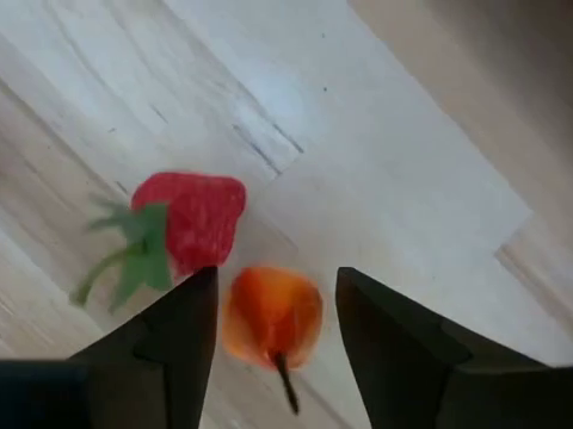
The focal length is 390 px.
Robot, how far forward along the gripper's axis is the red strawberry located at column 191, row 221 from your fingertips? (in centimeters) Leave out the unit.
1.0

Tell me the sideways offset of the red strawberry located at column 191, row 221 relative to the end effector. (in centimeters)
left: 2.5

